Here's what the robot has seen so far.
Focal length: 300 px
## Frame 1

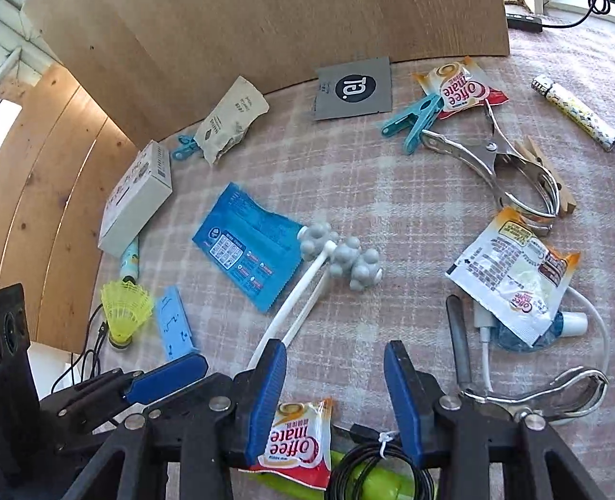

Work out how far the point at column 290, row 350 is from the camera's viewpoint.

0.185 m

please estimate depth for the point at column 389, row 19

0.193 m

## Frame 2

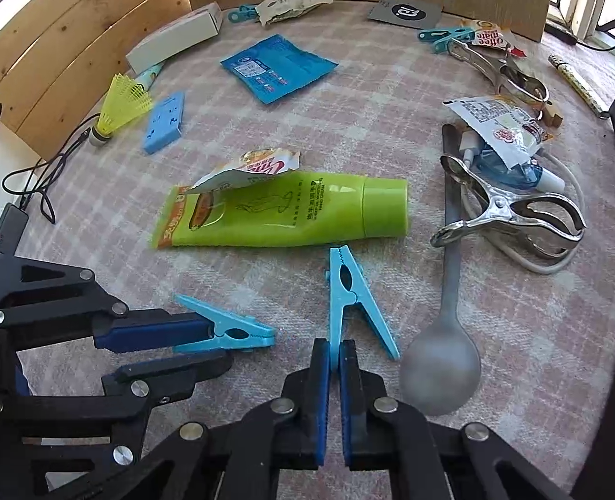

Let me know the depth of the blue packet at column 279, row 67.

0.218 m

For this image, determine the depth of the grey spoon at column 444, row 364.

0.108 m

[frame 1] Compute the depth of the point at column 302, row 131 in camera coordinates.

0.251 m

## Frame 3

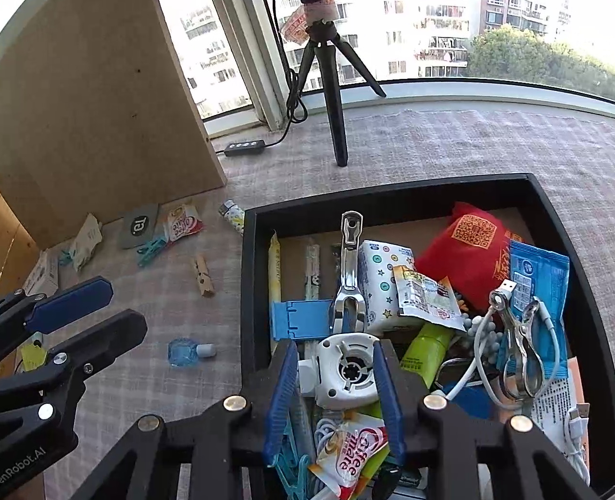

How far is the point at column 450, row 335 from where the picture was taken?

0.201 m

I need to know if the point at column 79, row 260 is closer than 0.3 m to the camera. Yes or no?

No

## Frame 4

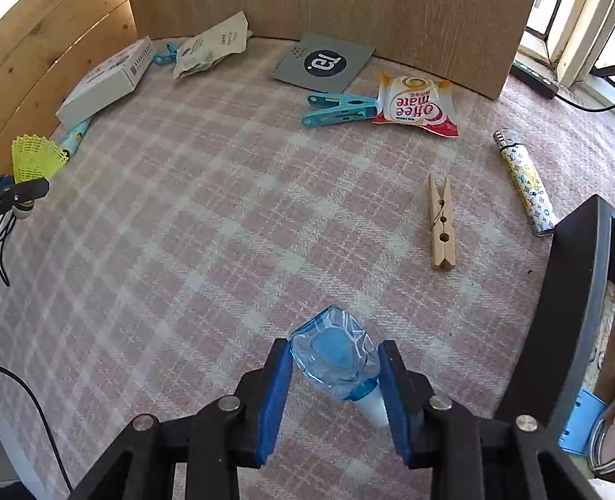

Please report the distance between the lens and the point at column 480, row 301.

0.151 m

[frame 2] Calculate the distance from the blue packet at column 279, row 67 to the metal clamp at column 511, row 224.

0.214 m

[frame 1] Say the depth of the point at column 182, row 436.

0.062 m

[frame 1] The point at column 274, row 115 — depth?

0.282 m

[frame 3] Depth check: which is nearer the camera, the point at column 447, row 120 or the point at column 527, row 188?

The point at column 527, row 188

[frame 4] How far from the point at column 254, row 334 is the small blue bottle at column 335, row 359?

0.073 m

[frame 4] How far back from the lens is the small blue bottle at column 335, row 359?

0.111 m

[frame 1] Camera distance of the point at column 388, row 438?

0.124 m

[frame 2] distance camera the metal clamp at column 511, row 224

0.110 m

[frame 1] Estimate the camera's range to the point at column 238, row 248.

0.234 m

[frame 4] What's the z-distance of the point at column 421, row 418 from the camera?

0.067 m

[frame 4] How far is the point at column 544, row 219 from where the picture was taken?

0.153 m

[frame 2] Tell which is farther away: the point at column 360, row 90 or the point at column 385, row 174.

The point at column 360, row 90

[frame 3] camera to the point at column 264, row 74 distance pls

0.372 m

